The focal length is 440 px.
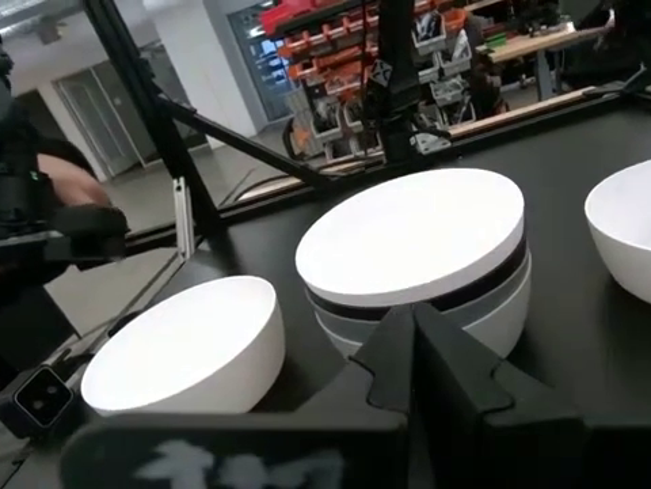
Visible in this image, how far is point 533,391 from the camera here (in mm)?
61

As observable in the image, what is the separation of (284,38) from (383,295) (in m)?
2.300

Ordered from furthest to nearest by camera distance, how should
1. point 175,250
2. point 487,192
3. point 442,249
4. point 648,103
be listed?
point 175,250
point 648,103
point 487,192
point 442,249

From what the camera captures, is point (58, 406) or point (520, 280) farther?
point (58, 406)

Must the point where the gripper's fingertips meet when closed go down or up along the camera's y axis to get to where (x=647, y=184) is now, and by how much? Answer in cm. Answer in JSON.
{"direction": "up", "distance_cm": 6.8}

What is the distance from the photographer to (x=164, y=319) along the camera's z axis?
1.334 feet

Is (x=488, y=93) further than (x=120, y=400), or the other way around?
(x=488, y=93)

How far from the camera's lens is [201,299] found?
0.418 meters

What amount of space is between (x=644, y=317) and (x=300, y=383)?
0.251 meters

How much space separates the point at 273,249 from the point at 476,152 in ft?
1.138

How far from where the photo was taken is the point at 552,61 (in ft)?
8.329

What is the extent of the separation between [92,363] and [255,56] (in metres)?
5.123

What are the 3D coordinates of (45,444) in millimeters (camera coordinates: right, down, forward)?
(-236, 170, 393)

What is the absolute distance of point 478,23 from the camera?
89.47 inches

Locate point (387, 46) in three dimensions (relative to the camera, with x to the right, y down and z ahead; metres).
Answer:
(0.088, -0.280, 0.618)

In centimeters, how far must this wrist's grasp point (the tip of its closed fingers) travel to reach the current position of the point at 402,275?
13.3

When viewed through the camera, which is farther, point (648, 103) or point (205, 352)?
point (648, 103)

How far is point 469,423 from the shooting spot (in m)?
0.062

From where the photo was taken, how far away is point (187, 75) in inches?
196.45

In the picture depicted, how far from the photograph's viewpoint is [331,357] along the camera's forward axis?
14.09 inches

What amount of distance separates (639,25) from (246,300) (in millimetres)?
373

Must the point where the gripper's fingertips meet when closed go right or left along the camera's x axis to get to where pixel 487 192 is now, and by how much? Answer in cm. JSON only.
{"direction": "right", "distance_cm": 8.9}

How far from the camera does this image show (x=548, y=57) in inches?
99.06

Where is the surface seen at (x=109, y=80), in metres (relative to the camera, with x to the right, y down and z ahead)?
(-2.290, -1.743, 4.911)

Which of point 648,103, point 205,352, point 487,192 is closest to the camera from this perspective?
point 487,192

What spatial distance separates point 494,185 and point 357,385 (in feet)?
0.852

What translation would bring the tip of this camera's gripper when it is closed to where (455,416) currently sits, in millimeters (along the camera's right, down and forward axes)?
(0, 8, -39)
